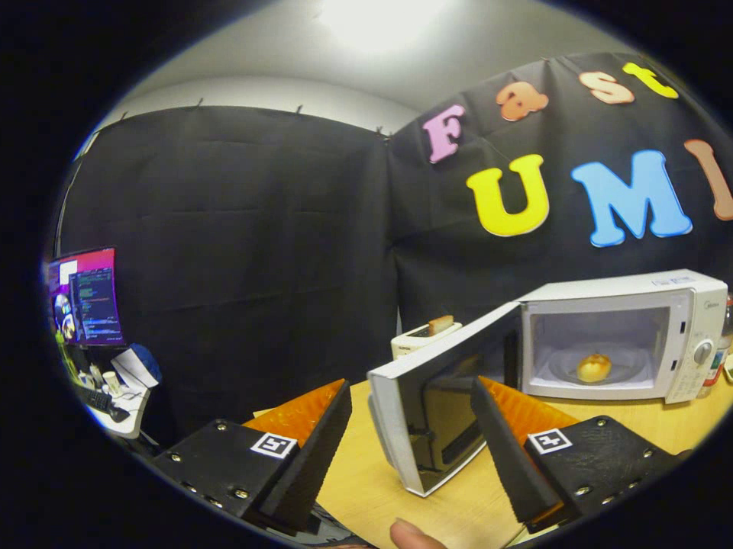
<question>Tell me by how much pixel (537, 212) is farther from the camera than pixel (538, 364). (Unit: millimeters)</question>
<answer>About 223 mm further away.</answer>
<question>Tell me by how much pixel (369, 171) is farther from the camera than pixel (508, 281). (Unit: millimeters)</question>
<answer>About 414 mm further away.</answer>
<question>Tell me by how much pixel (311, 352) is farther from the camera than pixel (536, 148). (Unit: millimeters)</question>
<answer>About 290 mm further away.</answer>
